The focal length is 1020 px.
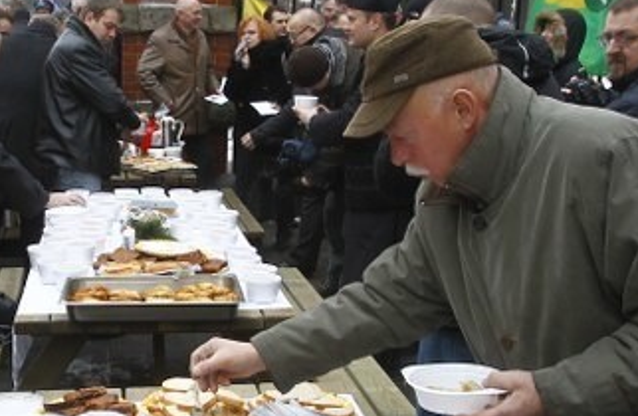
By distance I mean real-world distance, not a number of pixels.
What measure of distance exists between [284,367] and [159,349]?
2.75 meters

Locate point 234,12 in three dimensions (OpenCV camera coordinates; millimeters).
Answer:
(-820, -1850, 9880)

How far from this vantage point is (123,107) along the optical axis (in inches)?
291

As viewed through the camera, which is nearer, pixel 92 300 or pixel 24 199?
pixel 92 300

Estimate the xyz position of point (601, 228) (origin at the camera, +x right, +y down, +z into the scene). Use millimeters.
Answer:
(525, 44, 2040)

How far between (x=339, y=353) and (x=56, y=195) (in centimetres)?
371

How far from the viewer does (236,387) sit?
12.3 ft

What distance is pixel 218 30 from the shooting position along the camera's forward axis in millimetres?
9817

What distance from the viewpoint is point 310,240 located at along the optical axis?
27.3ft

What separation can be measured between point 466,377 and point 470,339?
0.11 m

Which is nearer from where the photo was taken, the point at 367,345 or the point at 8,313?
the point at 367,345

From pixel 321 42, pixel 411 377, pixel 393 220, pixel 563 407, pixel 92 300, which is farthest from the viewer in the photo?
pixel 321 42

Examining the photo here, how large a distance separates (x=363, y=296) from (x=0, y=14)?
879 cm

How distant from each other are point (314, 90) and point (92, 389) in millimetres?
3613

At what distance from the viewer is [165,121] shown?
9.37 metres

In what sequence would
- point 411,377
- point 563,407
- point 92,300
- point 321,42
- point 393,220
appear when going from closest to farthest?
point 563,407 < point 411,377 < point 92,300 < point 393,220 < point 321,42

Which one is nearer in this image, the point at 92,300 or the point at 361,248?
the point at 92,300

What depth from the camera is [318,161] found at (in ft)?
21.4

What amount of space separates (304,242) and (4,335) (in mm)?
4073

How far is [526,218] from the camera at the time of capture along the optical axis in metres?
2.13

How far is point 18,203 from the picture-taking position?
5567 millimetres

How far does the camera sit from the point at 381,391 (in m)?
3.84

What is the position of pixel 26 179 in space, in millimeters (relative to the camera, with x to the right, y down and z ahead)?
(-1645, -171, 5606)
